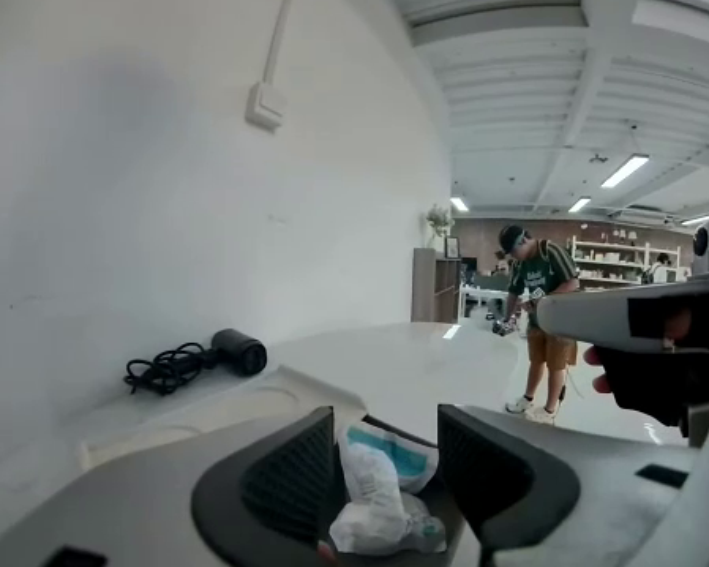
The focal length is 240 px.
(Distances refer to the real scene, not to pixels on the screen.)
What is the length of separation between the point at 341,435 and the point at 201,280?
0.415 m

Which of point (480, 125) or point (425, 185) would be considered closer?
point (425, 185)

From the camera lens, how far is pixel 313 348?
2.019 ft

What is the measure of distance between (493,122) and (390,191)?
232.7 cm

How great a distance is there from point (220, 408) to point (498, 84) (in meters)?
2.771

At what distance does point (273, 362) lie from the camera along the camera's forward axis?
1.715 ft

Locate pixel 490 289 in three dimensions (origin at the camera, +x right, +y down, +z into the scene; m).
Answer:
(2.213, 0.092, 3.516)

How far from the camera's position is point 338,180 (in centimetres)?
76.4

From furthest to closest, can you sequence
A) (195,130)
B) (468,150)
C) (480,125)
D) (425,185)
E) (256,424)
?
1. (468,150)
2. (480,125)
3. (425,185)
4. (195,130)
5. (256,424)

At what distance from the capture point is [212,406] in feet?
0.744

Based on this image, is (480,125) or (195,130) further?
(480,125)

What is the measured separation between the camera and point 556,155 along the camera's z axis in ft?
7.674

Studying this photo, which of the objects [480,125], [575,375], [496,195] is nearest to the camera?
[575,375]

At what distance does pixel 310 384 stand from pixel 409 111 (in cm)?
150.0

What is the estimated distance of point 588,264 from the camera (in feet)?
12.253

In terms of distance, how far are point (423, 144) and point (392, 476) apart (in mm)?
1700

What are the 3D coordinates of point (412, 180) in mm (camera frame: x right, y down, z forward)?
(322, -594, 1285)

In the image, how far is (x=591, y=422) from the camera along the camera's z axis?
1.202 meters

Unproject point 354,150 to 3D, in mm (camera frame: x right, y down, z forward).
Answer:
(-10, -485, 819)

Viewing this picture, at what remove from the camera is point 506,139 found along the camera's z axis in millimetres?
2505

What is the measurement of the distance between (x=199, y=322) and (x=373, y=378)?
0.366 m

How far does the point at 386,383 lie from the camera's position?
0.431m

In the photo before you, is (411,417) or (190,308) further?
(190,308)
